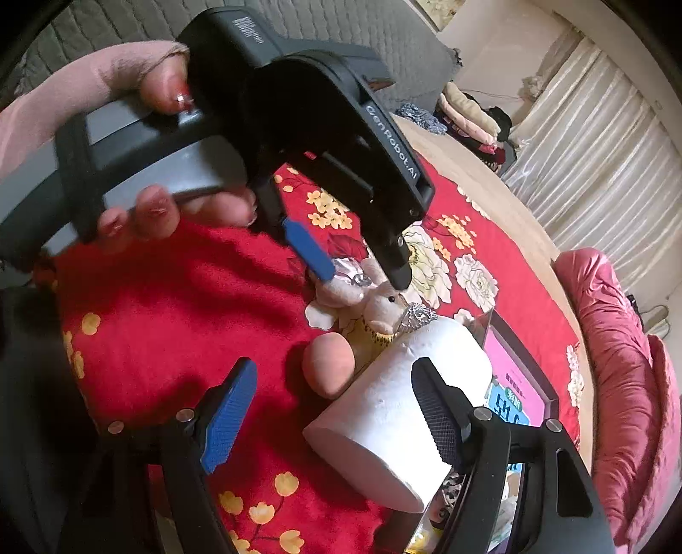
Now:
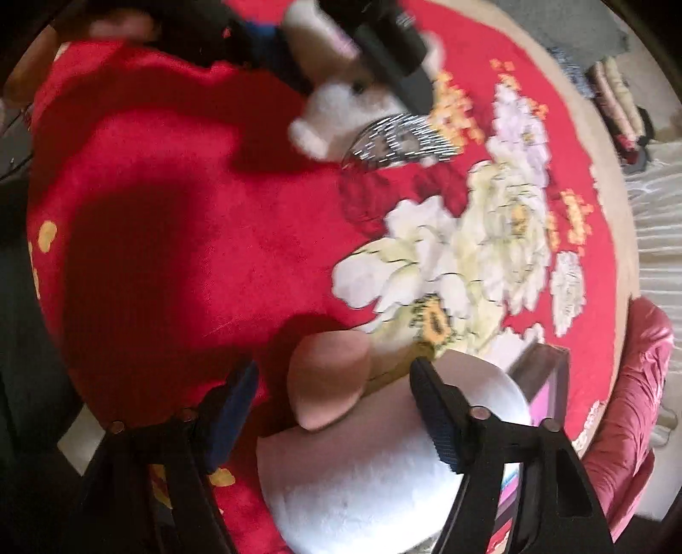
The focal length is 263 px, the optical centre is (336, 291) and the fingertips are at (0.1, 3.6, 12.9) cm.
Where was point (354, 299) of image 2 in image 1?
[324, 325]
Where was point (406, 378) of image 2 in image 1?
[383, 355]
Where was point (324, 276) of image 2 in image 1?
[302, 318]
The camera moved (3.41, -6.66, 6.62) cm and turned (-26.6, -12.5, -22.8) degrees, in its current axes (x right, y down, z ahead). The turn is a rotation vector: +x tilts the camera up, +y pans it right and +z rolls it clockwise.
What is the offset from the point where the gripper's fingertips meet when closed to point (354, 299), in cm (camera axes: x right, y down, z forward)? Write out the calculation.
Match in image 1: (324, 325)
Lens distortion: small
Corrected for the turn = (324, 325) rotated by (26.6, 12.5, 22.8) degrees = (395, 206)
Disparity in y = 206 − 299 = -93 px
Pixels from centre = 206 − 291 = -85 px
Depth = (focal length × move down − pixels from centre × move ahead) / disparity = (263 × (-6.66) − (-85) × 6.62) / (-93) = (-1751.58 − (-562.7)) / (-93) = -1188.88 / (-93) = 12.8 cm
Right of the camera = (x − centre x) × depth / focal length = (354 − 336) × 12.8 / 263 = 0.9 cm
Down from the camera = (y − centre y) × depth / focal length = (299 − 291) × 12.8 / 263 = 0.4 cm
Offset = (right, down, depth) − fingertips = (0.9, 0.4, 12.8) − (0.1, 3.6, 12.9) = (0.8, -3.2, -0.1) cm
Is that point where the fingertips would close? no
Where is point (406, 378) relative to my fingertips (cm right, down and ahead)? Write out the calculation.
Match in image 1: (383, 355)
Lens distortion: small
Corrected for the turn = (383, 355) rotated by (26.6, 12.5, 22.8) degrees = (438, 259)
Disparity in y = 259 − 378 = -119 px
Pixels from centre = 259 − 291 = -32 px
Depth = (focal length × move down − pixels from centre × move ahead) / disparity = (263 × (-6.66) − (-32) × 6.62) / (-119) = (-1751.58 − (-211.84)) / (-119) = -1539.74 / (-119) = 12.9 cm
Right of the camera ≈ 3.6 cm
Down from the camera ≈ 4.6 cm
Offset = (right, down, depth) − fingertips = (3.6, 4.6, 12.9) − (0.1, 3.6, 12.9) = (3.5, 1.0, 0.0) cm
Is that point where the fingertips would close? maybe
